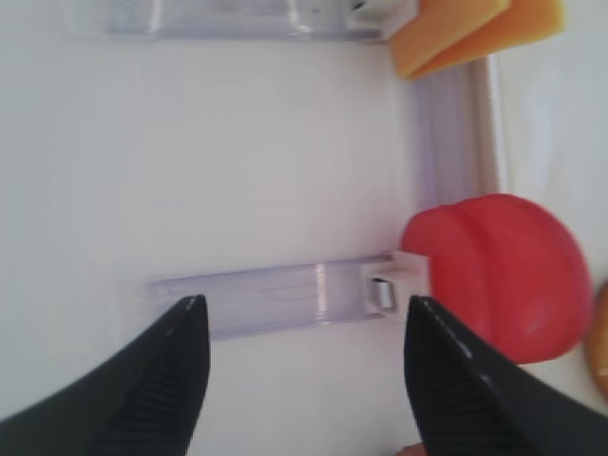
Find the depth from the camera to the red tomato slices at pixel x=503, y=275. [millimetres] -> About 201 millimetres from the camera.
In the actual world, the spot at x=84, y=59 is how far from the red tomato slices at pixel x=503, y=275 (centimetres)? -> 21.2 centimetres
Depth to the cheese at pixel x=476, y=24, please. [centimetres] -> It's about 18.0 centimetres away.
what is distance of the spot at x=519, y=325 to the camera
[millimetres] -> Close to 198 millimetres.
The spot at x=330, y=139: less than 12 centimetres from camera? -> No.
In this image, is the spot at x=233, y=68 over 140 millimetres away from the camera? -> Yes.
